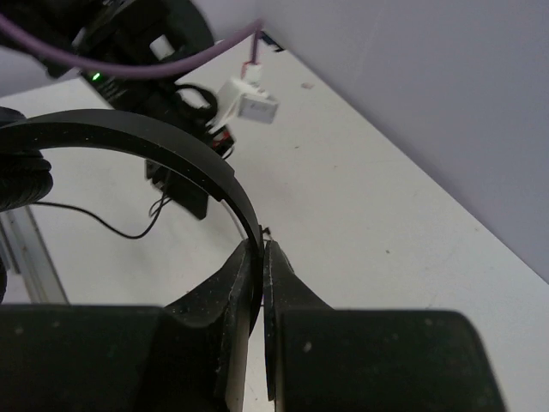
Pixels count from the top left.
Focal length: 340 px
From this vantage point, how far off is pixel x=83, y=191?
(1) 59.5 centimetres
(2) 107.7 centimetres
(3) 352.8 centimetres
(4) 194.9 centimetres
(1) 59.5 centimetres
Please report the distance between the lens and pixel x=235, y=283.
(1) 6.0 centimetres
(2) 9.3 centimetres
(2) 9.3 centimetres
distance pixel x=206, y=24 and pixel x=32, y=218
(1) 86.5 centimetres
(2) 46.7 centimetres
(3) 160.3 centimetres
(2) 46.7 centimetres
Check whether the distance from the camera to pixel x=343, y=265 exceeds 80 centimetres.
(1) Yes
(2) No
(2) No
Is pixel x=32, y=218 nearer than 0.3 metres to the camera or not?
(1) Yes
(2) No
(2) No
